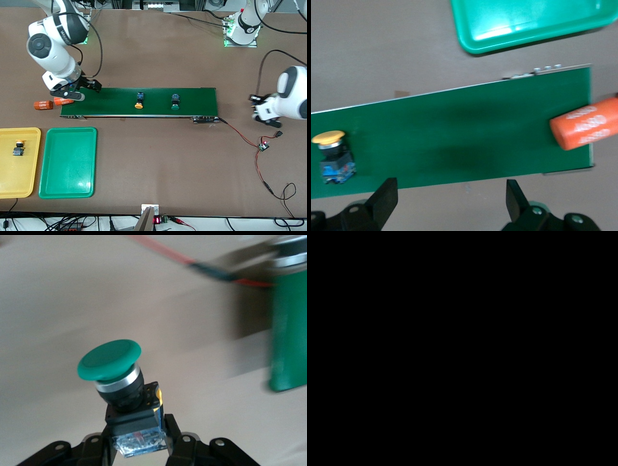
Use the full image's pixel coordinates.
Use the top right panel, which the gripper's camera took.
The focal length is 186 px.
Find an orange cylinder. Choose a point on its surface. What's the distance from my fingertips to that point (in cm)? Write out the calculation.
Where the fingertips would meet: at (453, 183), depth: about 16.4 cm
Orange cylinder: at (586, 123), depth: about 24.6 cm
Ahead = object depth - fingertip depth = 24.6 - 16.4 = 8.2 cm
Right of the fingertips: about 17.3 cm
Down from the fingertips: about -5.1 cm
Total distance = sqrt(ahead^2 + right^2 + down^2) = sqrt(8.2^2 + 17.3^2 + (-5.1)^2) = 19.8 cm
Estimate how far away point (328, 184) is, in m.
0.314
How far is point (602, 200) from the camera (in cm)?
37.0
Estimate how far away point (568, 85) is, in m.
0.259
